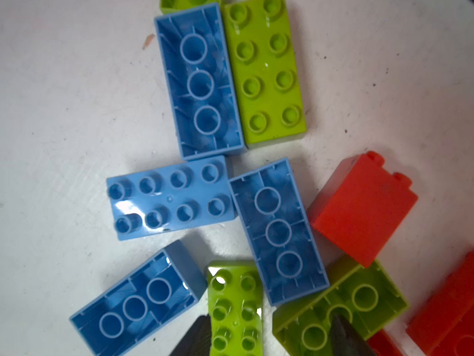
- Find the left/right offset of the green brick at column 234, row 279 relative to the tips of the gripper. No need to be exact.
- 17 mm left
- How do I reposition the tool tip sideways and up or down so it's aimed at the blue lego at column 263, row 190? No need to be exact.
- 1 mm left / 39 mm up
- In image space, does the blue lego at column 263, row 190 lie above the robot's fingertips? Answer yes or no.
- Yes
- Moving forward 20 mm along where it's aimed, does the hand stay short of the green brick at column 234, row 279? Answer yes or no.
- Yes
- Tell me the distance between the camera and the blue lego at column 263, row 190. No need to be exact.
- Approx. 115 mm
